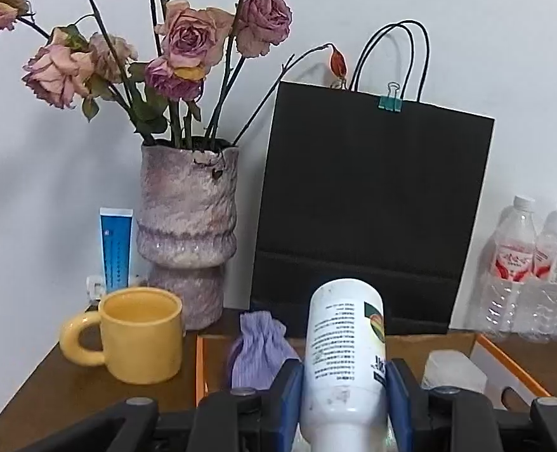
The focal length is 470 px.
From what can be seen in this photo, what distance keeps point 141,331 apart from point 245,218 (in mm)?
257

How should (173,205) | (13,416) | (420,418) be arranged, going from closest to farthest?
(420,418), (13,416), (173,205)

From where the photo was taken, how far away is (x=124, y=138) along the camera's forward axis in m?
0.669

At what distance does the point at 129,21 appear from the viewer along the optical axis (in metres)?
0.623

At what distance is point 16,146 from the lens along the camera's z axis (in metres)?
0.682

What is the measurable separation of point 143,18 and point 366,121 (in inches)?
14.31

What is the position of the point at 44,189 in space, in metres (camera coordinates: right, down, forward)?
(-0.379, -0.063, 0.697)

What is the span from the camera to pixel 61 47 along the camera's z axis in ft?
1.316

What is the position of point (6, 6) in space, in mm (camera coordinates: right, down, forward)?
(-307, -241, 418)

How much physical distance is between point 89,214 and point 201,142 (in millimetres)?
257

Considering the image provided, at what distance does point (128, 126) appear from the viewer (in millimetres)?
663

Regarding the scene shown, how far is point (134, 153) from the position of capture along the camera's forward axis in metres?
0.673

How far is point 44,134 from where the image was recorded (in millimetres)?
675

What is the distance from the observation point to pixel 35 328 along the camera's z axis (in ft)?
2.500

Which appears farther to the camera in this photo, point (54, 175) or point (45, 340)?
point (45, 340)

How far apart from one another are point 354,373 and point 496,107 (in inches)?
23.69

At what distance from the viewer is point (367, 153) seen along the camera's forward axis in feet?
1.731

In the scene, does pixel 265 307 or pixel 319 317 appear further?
pixel 265 307

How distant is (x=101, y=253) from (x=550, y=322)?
730 millimetres

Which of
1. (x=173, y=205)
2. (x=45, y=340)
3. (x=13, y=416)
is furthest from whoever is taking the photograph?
(x=45, y=340)

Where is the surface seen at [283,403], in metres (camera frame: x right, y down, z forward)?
(0.000, 0.043, 0.109)

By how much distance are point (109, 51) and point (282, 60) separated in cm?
23.4

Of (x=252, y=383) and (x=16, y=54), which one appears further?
(x=16, y=54)
